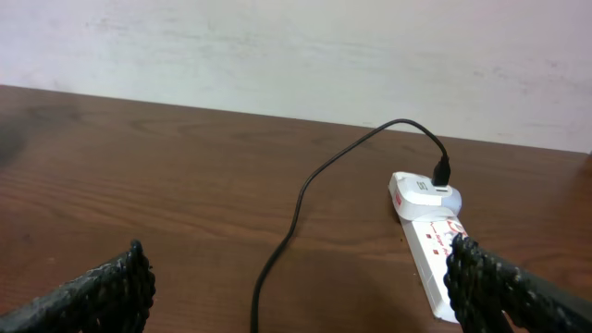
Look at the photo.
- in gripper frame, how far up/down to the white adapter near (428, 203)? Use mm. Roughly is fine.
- down 103 mm
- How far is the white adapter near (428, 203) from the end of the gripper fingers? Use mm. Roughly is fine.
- 275 mm
